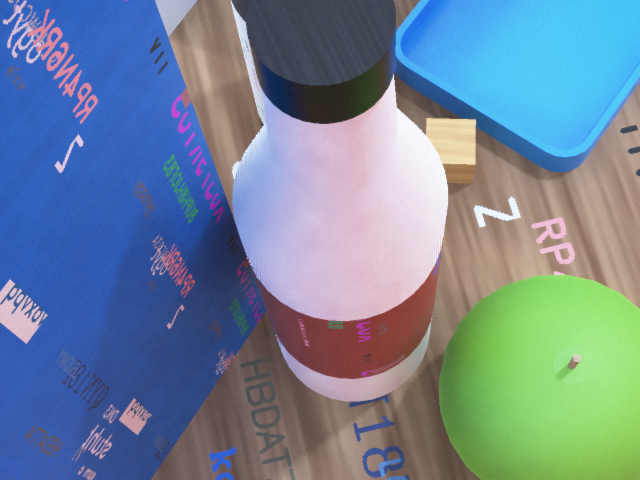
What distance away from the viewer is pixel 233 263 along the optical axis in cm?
37.1

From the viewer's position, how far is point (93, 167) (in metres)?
0.244

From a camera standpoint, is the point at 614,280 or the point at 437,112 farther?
the point at 437,112

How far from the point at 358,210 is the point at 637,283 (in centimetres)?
20.3

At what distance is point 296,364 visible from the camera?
15.92 inches

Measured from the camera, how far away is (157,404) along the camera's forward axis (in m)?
0.378

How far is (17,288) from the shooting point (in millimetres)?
242

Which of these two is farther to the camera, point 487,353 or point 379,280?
point 487,353

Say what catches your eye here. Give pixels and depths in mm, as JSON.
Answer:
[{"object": "bottle", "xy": [339, 198], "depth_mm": 268}]

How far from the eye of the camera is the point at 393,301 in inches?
12.40

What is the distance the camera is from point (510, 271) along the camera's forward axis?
0.442m

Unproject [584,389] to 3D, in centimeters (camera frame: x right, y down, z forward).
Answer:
(8.3, 4.7, 35.1)

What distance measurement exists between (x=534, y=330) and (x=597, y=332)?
0.020 metres

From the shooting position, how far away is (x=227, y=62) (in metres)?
0.482

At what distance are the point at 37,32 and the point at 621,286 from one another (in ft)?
0.982

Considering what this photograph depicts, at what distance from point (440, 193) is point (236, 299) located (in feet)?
0.391

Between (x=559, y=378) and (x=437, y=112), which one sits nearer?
(x=559, y=378)

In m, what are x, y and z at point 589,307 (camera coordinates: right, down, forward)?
(0.088, 0.022, 0.364)
